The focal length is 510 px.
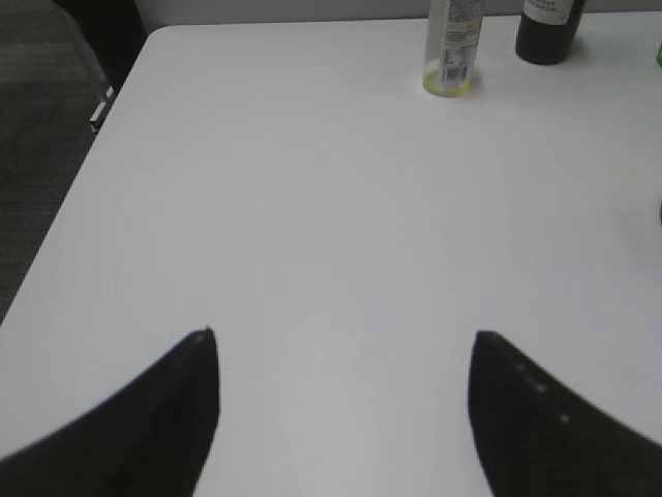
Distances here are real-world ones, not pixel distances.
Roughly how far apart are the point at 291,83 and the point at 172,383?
561 mm

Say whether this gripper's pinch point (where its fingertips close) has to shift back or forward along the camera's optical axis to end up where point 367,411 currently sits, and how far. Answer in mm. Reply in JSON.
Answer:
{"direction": "forward", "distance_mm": 231}

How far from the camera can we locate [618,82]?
1.835 ft

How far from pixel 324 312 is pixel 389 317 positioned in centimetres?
5.2

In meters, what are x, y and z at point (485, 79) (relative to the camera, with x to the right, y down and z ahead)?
(0.173, -0.177, 0.584)

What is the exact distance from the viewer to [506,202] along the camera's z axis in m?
0.462

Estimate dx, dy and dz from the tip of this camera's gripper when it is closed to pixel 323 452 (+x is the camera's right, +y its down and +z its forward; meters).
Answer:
(-0.009, 0.111, 0.216)

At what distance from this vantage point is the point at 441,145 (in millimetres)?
518

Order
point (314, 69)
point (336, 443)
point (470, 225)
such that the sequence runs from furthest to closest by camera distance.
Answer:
point (314, 69) → point (470, 225) → point (336, 443)

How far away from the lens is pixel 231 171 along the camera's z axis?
0.521 meters

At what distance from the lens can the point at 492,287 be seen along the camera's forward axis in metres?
0.406

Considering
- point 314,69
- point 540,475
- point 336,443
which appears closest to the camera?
point 540,475

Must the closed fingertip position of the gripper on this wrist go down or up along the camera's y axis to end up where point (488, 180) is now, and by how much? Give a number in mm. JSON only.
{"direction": "up", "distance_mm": 83}

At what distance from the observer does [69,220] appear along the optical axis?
1.621ft

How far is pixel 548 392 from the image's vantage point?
0.089m

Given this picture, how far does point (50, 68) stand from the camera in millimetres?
2024

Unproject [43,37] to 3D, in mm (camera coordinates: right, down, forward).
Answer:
(-1242, -840, 2193)

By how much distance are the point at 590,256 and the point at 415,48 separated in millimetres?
350

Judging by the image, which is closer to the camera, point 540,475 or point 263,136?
point 540,475

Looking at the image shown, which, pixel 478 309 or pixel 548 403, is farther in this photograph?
pixel 478 309

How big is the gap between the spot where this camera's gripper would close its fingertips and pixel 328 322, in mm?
280

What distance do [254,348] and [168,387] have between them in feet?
1.003

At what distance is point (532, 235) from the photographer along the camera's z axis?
1.428 ft

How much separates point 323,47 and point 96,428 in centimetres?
64.1

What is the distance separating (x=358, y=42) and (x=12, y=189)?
1.378m

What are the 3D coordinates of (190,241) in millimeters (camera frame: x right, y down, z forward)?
(-131, 7, 463)

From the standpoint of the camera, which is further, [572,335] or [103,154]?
[103,154]
